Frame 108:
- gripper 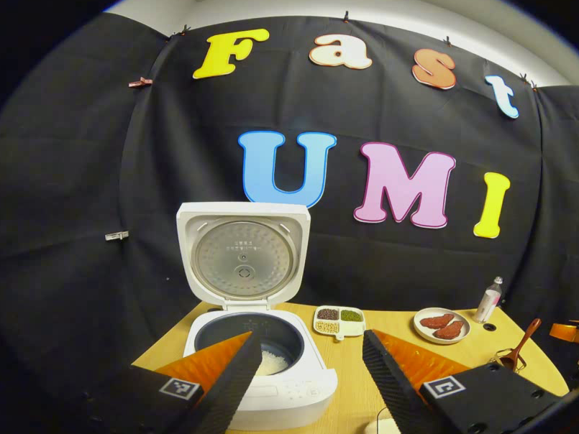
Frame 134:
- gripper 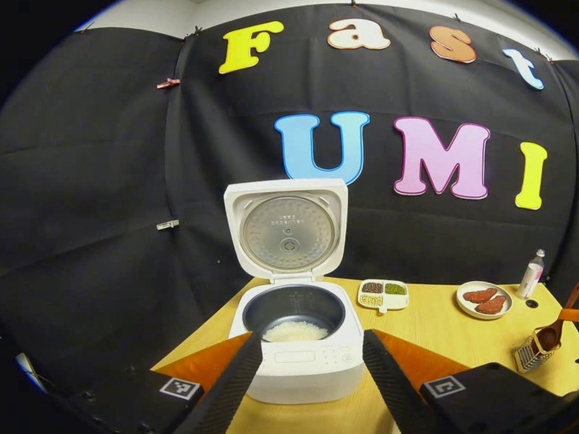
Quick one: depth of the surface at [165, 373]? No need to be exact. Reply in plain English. The z-distance from the camera to the surface at [165, 373] is 7 centimetres.
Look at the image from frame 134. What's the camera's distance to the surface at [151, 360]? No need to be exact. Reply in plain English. From the lens, the surface at [151, 360] is about 73 centimetres away.
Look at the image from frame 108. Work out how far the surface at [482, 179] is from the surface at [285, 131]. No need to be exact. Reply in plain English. The surface at [482, 179] and the surface at [285, 131] sit about 71 centimetres from each other.
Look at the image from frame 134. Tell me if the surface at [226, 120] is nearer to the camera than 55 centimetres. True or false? false
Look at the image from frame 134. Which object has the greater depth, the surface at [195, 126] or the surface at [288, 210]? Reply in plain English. Between the surface at [195, 126] and the surface at [288, 210], the greater distance from the camera belongs to the surface at [195, 126].
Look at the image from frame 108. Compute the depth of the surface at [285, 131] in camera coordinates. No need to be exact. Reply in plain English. The estimated depth of the surface at [285, 131] from the camera is 72 centimetres.
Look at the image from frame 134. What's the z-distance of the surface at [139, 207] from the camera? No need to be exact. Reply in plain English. In camera coordinates, the surface at [139, 207] has a depth of 79 centimetres.
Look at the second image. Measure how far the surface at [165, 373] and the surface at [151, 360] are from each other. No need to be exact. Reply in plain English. The surface at [151, 360] lies at a distance from the surface at [165, 373] of about 111 centimetres.
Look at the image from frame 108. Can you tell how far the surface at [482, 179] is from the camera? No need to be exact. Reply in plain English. Measured from the camera, the surface at [482, 179] is 58 centimetres away.
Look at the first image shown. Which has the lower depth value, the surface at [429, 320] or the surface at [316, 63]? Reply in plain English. Out of the surface at [429, 320] and the surface at [316, 63], closest to the camera is the surface at [429, 320].
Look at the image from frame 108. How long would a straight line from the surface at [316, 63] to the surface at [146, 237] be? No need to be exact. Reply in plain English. The vector from the surface at [316, 63] to the surface at [146, 237] has a length of 99 centimetres.
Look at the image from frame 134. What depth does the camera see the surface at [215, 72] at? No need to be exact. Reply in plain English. Relative to the camera, the surface at [215, 72] sits at a depth of 78 centimetres.
